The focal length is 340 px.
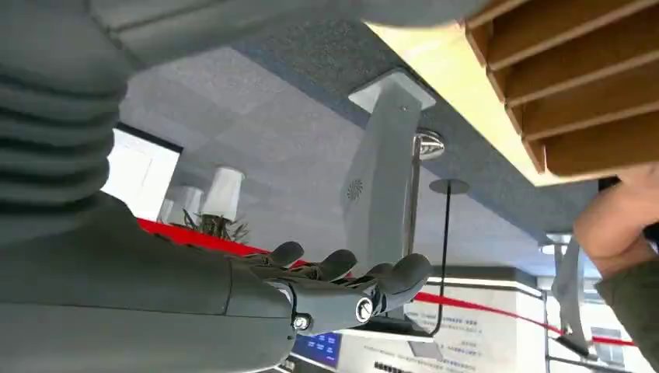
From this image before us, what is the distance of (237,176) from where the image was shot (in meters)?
2.884

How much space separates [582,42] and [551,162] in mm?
72

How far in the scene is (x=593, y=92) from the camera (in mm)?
182

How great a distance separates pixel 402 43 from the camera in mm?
308

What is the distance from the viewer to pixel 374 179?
1292 millimetres

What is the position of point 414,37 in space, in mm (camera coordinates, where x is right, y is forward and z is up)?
(76, 300, 136)

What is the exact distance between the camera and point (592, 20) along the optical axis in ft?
0.484

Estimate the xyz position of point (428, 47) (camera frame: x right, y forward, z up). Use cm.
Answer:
(9.0, 30.7, 13.0)

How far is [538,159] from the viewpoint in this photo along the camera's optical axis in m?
0.215

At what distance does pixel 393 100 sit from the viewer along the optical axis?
1.435 metres

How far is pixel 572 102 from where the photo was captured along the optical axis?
0.188 m

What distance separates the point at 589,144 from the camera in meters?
0.200

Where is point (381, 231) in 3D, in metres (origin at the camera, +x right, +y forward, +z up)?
(0.191, 1.267, -0.159)

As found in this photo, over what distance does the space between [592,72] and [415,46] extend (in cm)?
17.1
